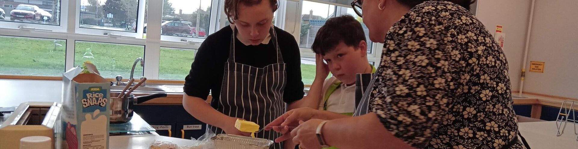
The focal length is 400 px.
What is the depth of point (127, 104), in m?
1.41
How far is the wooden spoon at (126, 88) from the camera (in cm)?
144.3
